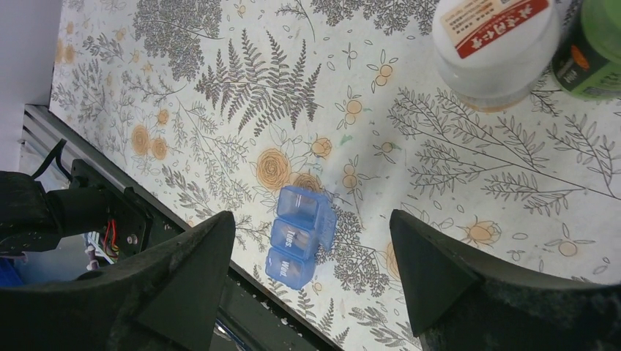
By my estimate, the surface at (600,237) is seven inches from the camera.
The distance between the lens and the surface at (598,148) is seven inches.
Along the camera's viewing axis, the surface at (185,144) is fourteen inches out.
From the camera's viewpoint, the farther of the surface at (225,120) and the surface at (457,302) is the surface at (225,120).
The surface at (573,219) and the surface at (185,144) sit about fourteen inches from each other.
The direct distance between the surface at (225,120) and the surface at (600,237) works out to twelve inches.
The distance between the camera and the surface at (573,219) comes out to eight inches.
